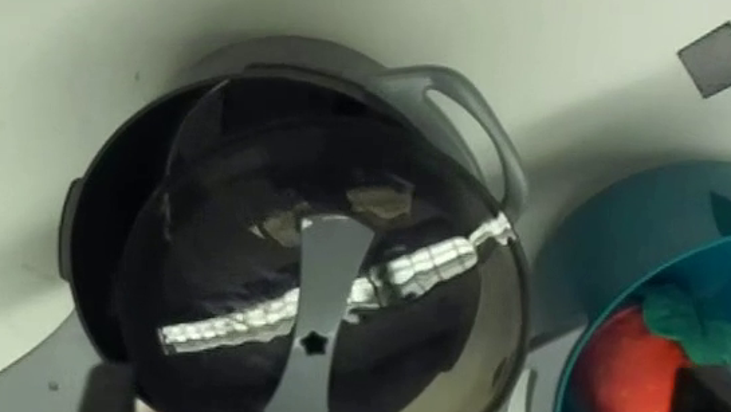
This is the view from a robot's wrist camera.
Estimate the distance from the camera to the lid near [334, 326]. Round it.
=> 26 centimetres
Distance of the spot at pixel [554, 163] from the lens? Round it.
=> 36 centimetres
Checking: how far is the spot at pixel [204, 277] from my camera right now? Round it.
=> 26 centimetres
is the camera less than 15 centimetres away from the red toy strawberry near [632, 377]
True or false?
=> false
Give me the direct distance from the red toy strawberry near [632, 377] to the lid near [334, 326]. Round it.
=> 12 centimetres
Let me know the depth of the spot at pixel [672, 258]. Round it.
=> 29 centimetres
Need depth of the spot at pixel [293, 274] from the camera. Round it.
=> 26 centimetres
